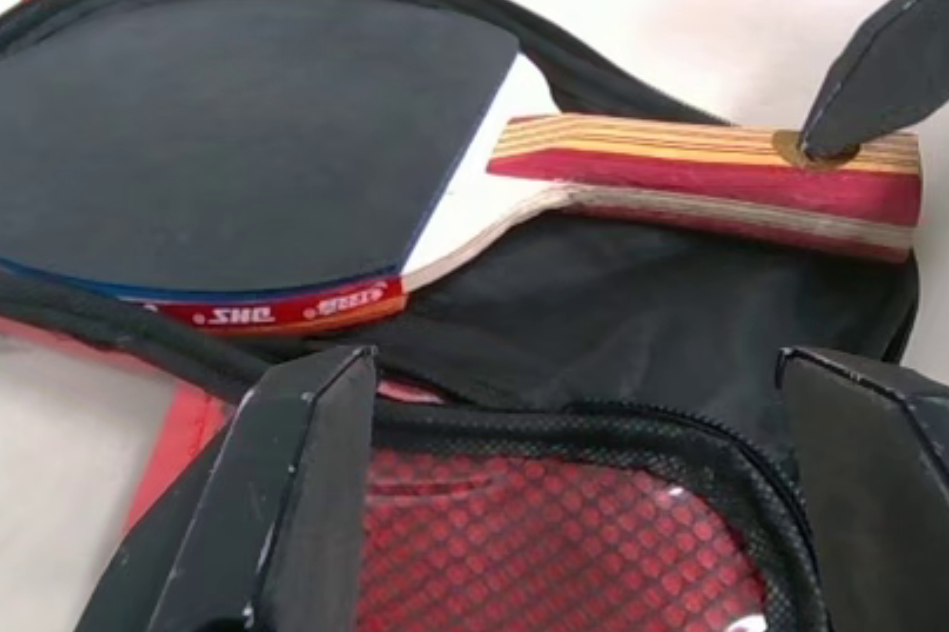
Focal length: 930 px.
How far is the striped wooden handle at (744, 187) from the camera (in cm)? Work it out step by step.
Actual size ~ 9.8 cm
Endpoints: (491, 173), (920, 198)
Size in the image = sqrt((920 - 491)**2 + (198 - 173)**2) = 430 px
Distance from the camera = focal length * actual size / size in the image = 930 * 9.8 / 430 = 21.2 cm
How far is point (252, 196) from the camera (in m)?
0.213
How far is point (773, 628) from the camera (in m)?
0.150
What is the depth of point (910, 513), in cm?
7.4
